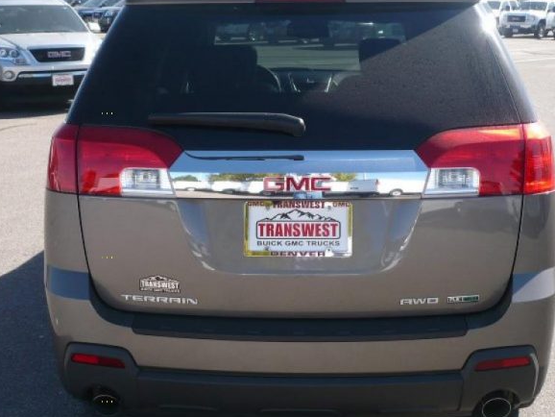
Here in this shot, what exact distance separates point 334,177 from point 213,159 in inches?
16.1

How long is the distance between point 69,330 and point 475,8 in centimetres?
188

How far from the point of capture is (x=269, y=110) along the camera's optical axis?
2.95 meters

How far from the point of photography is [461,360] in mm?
2987

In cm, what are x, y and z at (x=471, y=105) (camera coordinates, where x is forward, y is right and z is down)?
(299, 67, -36)

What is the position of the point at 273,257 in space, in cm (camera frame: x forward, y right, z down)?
(295, -1, 17)

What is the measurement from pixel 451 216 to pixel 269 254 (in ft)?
2.07

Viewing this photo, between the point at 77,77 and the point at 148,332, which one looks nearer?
the point at 148,332

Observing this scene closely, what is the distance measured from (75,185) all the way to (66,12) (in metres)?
13.9

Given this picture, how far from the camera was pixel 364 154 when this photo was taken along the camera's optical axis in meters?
2.89

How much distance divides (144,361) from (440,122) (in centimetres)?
131

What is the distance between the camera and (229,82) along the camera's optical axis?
10.2 feet

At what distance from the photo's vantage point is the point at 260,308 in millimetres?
2986

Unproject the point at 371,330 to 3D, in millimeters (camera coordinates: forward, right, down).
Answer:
(2961, 320, 414)

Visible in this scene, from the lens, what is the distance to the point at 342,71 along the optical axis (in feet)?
12.4

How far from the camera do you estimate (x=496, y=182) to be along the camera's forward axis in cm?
296

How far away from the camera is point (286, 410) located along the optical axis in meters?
3.03

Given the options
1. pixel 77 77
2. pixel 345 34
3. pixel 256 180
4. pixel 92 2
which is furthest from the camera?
pixel 92 2

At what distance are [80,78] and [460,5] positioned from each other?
12.0m

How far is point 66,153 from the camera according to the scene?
10.1 feet

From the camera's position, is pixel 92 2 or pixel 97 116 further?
pixel 92 2

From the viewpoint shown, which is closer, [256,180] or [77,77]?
[256,180]

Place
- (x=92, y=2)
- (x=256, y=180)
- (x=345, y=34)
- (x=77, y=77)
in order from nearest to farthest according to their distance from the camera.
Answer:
(x=256, y=180) < (x=345, y=34) < (x=77, y=77) < (x=92, y=2)
